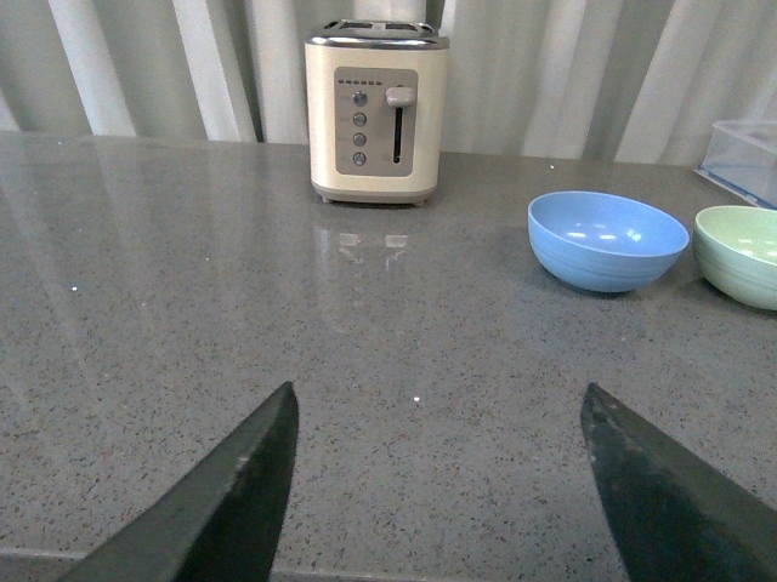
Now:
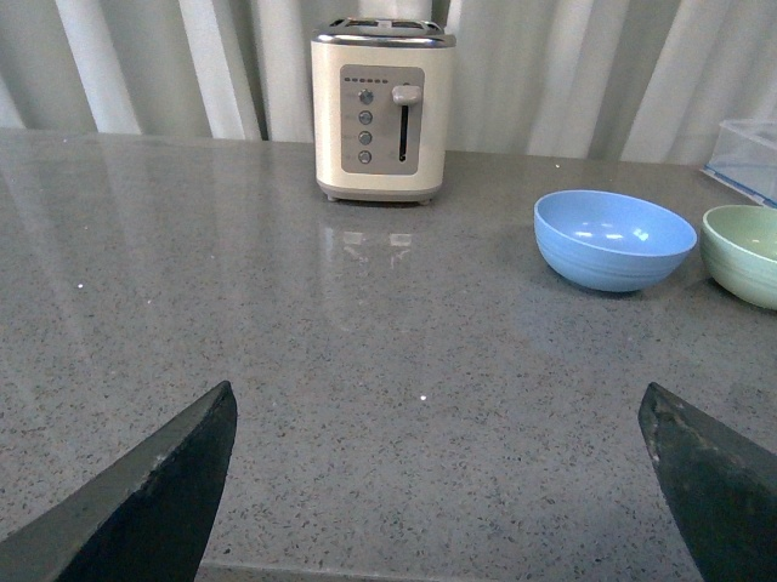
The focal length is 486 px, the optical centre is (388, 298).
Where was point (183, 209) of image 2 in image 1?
[178, 211]
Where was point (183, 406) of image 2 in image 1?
[177, 409]
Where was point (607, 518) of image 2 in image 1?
[599, 517]
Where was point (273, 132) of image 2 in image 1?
[268, 134]
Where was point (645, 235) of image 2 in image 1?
[638, 236]
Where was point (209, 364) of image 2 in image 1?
[203, 366]
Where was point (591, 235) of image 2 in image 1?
[585, 236]
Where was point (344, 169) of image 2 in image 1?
[338, 170]
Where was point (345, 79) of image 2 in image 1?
[339, 81]
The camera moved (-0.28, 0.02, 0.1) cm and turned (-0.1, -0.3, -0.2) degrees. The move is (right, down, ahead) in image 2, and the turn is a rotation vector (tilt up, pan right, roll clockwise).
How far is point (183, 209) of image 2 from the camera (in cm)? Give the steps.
In image 1: (178, 211)
Lens distortion: small
With the camera's turn undone = (178, 211) rotated by (0.1, 0.3, 0.2) degrees = (181, 210)
Disparity in x = 181 − 183 = -2 px, too small to triangulate
Depth by eye ≈ 54.6 cm
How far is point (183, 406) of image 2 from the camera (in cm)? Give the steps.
In image 1: (177, 409)
Lens distortion: small
With the camera's turn undone = (177, 409) rotated by (0.1, 0.3, 0.2) degrees = (180, 407)
Disparity in x = 180 − 183 = -3 px, too small to triangulate
Depth by eye ≈ 29.3 cm
